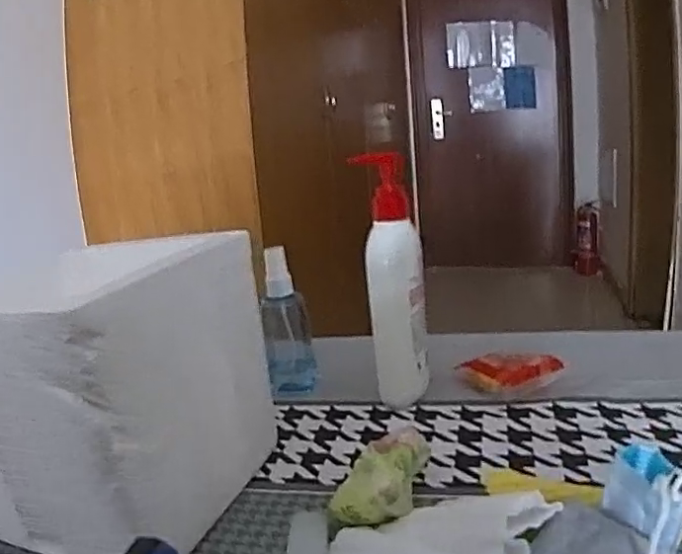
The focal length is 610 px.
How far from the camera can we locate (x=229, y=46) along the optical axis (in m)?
1.488

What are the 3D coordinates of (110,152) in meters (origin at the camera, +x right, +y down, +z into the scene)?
(-0.672, -0.374, 1.648)

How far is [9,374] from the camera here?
0.282 meters

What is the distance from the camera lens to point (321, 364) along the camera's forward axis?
23.38 inches

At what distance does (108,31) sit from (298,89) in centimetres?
63.5

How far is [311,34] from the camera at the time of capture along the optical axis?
6.539ft

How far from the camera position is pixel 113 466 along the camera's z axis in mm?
274

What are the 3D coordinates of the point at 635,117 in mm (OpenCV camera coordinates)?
(1328, -792, 2526)

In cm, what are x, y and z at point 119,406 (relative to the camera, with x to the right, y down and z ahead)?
(-10.9, 5.9, 27.7)

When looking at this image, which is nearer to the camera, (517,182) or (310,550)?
(310,550)

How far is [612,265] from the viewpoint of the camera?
321.4cm

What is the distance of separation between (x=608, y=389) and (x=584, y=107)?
357.8 centimetres

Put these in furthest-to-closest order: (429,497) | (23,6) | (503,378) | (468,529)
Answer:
(23,6) > (503,378) > (429,497) > (468,529)

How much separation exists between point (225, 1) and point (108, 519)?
1462mm

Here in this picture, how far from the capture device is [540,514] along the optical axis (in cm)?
23.2

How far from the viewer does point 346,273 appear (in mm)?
2373

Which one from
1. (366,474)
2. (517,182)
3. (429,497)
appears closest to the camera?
(366,474)

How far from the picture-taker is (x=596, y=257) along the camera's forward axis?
3.558 metres

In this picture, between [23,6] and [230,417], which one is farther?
[23,6]

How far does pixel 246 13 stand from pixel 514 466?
55.91 inches

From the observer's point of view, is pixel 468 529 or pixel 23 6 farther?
pixel 23 6

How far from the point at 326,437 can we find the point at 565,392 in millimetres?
199

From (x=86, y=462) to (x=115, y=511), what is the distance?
0.097ft
